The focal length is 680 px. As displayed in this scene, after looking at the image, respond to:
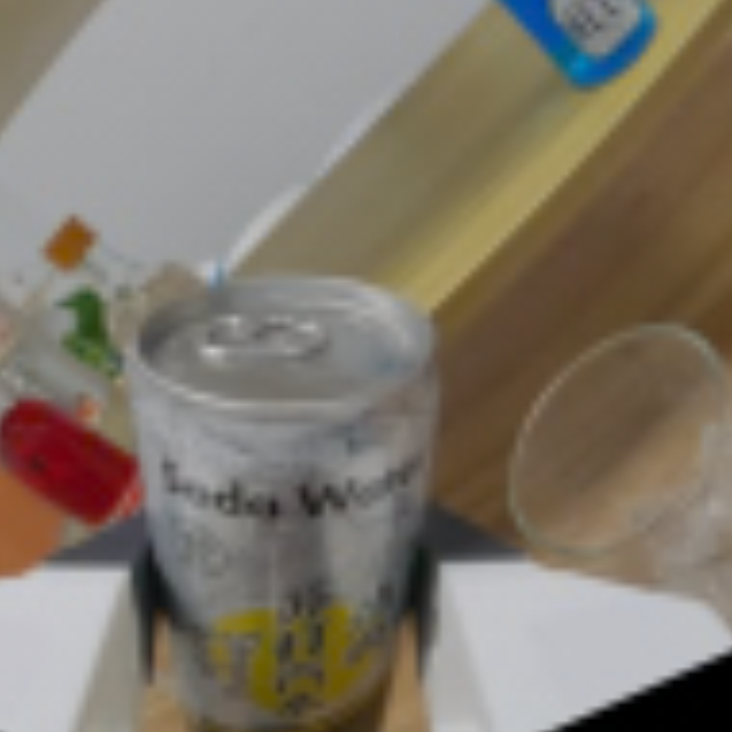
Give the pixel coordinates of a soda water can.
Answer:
[288, 520]

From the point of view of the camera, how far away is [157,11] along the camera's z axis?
1.682 meters

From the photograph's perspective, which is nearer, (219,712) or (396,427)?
(396,427)

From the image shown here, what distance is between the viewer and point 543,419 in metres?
0.178

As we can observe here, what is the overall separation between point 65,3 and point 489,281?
207mm

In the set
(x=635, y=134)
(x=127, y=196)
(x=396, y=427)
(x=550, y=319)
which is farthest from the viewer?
(x=127, y=196)

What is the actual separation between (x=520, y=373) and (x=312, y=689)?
1.027ft

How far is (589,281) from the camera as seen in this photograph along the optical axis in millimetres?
402

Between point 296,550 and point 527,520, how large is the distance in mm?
81

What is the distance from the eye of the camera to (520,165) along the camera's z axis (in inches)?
8.31

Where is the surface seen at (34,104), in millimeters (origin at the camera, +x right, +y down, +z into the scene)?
(-1015, -768, 1769)

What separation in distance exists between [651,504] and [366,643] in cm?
14.0

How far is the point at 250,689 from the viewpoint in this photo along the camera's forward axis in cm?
11.3

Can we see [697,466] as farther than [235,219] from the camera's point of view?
No

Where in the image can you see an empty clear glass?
[666, 473]

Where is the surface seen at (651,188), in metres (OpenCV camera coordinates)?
(0.186, -0.102, 0.397)

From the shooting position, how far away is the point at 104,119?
6.003 feet

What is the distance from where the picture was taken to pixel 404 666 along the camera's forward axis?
33.0 centimetres

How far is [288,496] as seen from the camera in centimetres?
9.3
